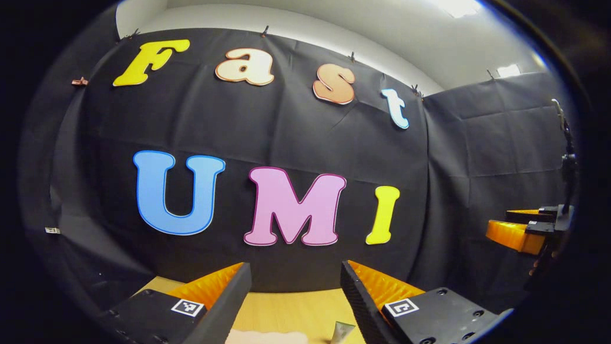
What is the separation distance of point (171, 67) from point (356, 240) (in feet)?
3.806

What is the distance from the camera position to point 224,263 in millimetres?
580

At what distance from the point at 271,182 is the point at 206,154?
0.254 m

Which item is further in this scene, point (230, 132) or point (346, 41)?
point (346, 41)

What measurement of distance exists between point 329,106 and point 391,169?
0.423 meters

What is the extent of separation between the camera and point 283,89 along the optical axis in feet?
2.250

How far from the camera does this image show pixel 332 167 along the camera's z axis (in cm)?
70.4

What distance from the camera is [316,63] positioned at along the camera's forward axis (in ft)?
2.462

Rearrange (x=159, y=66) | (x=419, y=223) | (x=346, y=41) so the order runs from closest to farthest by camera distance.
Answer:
(x=159, y=66)
(x=419, y=223)
(x=346, y=41)

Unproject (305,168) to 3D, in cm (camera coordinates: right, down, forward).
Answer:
(-0.1, -1.4, 67.3)

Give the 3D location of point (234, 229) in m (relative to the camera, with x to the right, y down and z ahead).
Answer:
(-0.244, 0.223, 0.589)

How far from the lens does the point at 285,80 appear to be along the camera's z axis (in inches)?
27.23

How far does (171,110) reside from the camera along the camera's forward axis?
53.2 centimetres

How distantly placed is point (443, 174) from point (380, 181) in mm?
437

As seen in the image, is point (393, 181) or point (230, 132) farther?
point (393, 181)

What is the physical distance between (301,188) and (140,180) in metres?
0.604

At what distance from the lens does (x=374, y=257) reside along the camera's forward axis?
2.451ft

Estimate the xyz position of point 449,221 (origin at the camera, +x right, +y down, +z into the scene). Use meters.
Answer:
(0.769, 0.291, 0.752)

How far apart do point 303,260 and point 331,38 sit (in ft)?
6.818

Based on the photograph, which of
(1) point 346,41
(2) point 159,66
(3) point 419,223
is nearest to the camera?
(2) point 159,66

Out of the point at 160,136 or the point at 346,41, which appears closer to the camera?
the point at 160,136

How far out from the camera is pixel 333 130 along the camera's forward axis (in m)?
0.723

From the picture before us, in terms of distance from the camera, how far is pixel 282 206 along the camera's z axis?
63.8 cm
